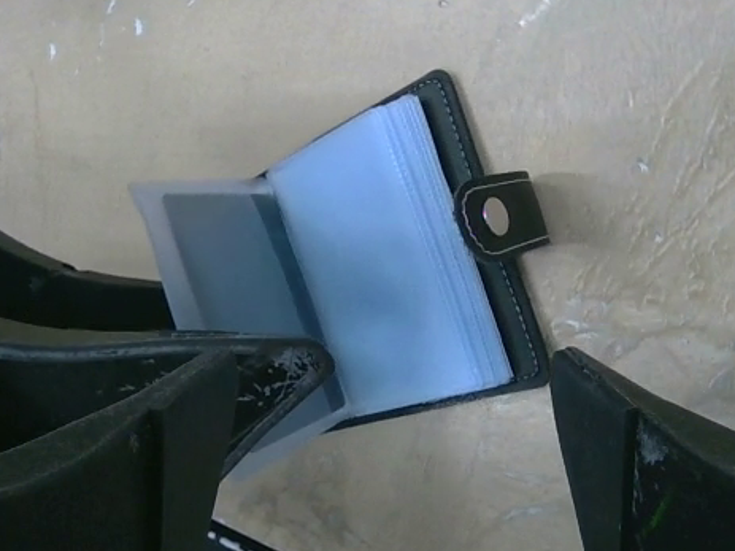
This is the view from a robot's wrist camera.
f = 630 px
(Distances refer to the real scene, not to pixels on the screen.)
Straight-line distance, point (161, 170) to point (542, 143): 17.8 cm.
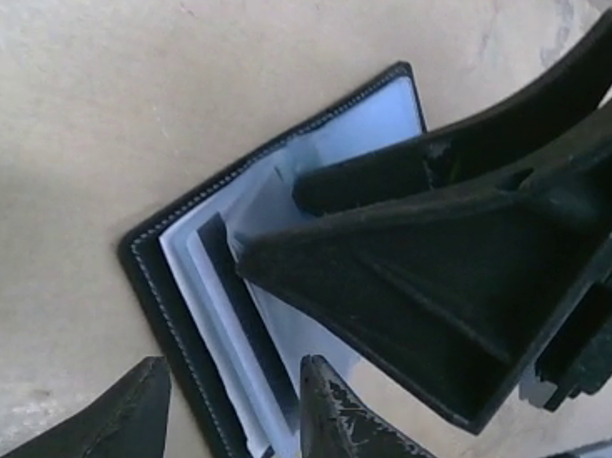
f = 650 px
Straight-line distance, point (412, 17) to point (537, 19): 12.5 cm.
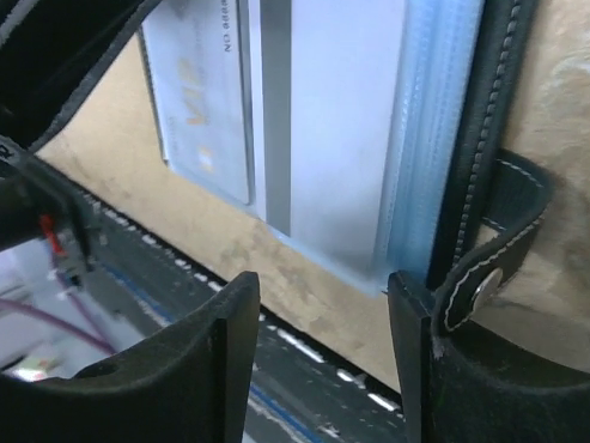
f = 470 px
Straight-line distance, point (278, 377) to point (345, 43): 18.2 cm.
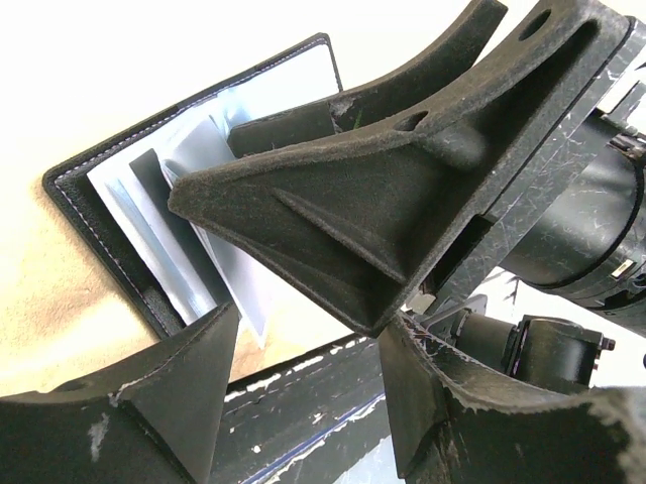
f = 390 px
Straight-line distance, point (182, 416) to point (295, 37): 18.5 cm.
